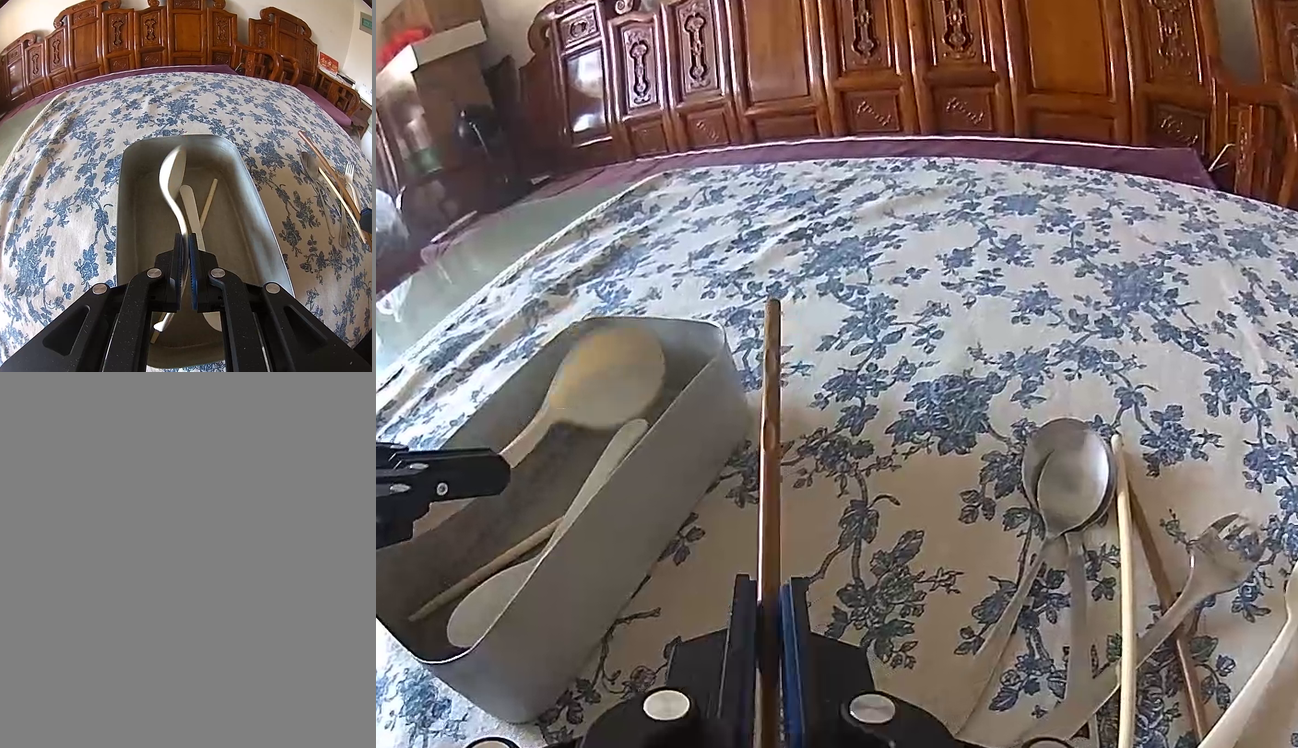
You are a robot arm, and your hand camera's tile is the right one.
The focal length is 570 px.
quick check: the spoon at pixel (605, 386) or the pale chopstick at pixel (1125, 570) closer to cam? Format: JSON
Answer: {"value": "pale chopstick"}
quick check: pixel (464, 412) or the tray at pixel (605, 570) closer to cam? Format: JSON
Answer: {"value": "tray at pixel (605, 570)"}
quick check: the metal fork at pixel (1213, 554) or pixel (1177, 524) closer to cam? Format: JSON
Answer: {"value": "metal fork at pixel (1213, 554)"}
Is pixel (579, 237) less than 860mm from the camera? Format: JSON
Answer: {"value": true}
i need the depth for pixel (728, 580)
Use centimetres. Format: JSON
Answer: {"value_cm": 21.9}
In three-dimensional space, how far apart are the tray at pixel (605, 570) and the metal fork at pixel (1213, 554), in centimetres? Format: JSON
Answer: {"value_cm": 23.7}
